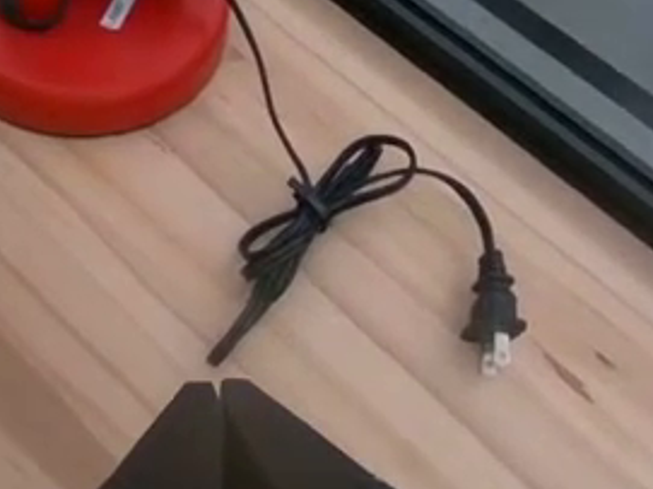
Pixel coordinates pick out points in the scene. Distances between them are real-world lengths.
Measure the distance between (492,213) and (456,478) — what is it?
0.128m

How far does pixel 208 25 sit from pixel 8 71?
0.321 ft

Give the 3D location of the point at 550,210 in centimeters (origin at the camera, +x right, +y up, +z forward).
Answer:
(10.1, 1.5, 39.9)

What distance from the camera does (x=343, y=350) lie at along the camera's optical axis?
33.9 centimetres

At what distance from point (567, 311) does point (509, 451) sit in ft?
0.239

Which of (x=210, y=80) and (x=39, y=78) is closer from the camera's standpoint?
(x=39, y=78)

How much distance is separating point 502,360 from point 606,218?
102mm

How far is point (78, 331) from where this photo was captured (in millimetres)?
312

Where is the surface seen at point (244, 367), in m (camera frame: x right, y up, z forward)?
(-0.035, -0.051, 0.324)

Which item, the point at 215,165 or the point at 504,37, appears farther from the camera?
the point at 504,37

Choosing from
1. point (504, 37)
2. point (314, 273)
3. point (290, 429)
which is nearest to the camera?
point (290, 429)

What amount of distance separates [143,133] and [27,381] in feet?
0.432

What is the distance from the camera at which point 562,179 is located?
0.409 metres

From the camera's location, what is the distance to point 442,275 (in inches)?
14.46

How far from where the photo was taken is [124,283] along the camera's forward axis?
0.328 metres

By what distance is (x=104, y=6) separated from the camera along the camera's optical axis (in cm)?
36.0

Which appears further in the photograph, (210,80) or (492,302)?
(210,80)

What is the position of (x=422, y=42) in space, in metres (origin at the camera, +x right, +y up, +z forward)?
(0.045, 0.101, 0.418)

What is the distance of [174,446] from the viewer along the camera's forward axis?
79mm

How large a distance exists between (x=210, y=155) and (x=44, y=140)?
0.078 m

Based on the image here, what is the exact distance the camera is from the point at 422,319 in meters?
0.355

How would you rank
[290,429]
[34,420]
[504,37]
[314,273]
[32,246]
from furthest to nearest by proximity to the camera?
1. [504,37]
2. [314,273]
3. [32,246]
4. [34,420]
5. [290,429]

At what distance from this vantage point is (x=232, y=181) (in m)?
0.364
